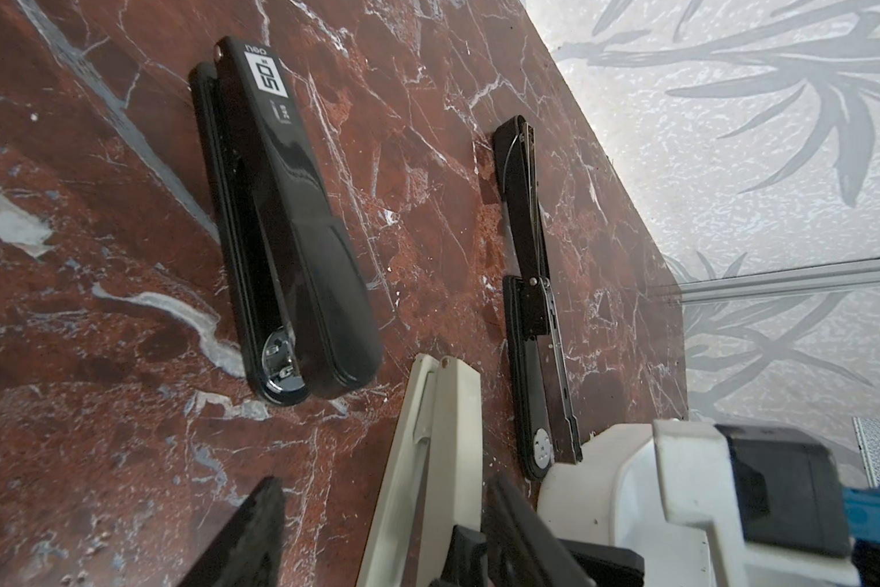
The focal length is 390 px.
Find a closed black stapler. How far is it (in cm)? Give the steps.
Position in the image: (289, 232)
Opposite edges: (241, 41), (323, 397)
Size in the image = √((323 − 241)² + (397 − 41)²) = 365 px
True size ≈ 14.0 cm
Depth = focal length × true size ÷ size in the image = 390 × 14.0 ÷ 365 = 15.0 cm
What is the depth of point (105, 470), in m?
0.139
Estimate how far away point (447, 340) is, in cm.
27.7
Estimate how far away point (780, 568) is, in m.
0.123
